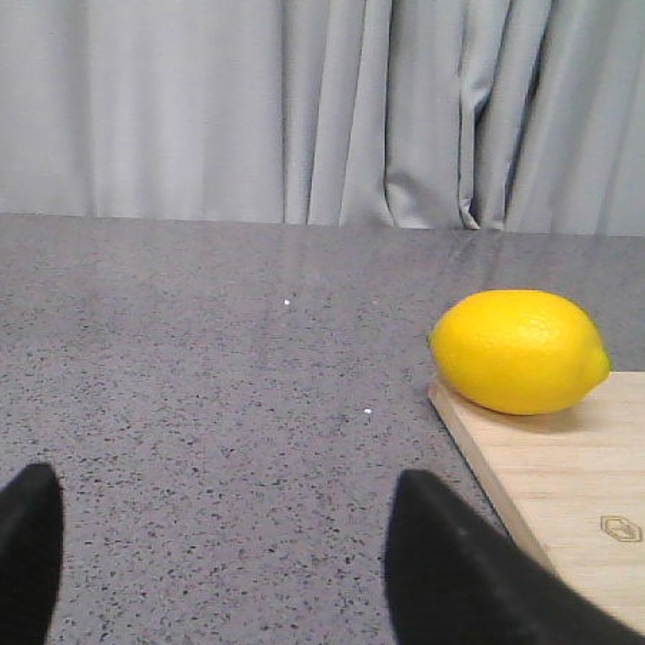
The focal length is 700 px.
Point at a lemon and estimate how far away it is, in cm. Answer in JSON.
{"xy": [521, 351], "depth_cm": 35.3}
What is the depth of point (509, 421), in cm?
38.0
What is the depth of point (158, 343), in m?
0.485
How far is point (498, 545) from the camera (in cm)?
9.1
